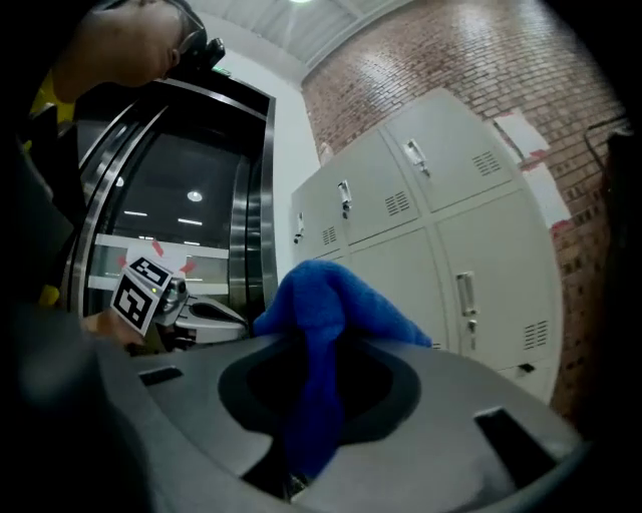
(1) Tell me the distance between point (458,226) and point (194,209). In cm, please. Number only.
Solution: 112.0
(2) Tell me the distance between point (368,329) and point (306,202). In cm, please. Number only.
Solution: 73.9
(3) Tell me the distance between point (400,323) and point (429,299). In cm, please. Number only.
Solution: 35.6
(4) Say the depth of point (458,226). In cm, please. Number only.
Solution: 30.2
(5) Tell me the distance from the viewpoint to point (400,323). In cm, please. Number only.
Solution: 8.5
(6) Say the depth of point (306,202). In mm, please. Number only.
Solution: 747
